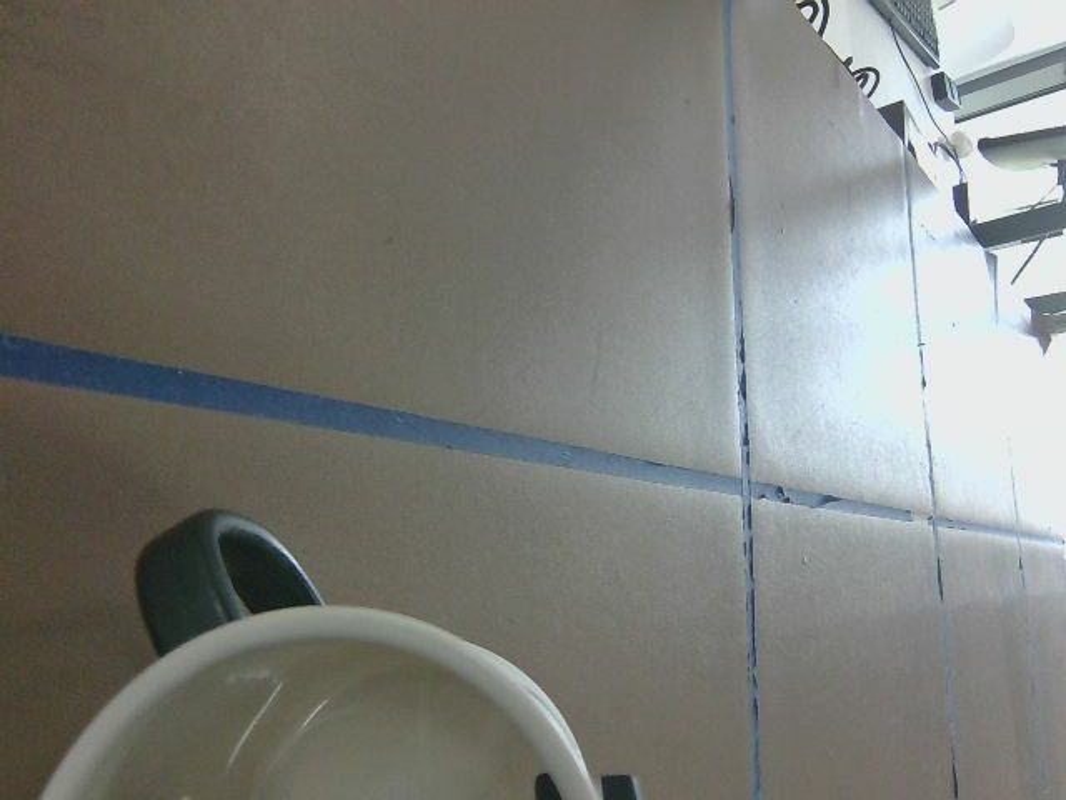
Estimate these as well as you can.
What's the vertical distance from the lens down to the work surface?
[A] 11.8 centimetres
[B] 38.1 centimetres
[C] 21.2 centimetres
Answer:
C
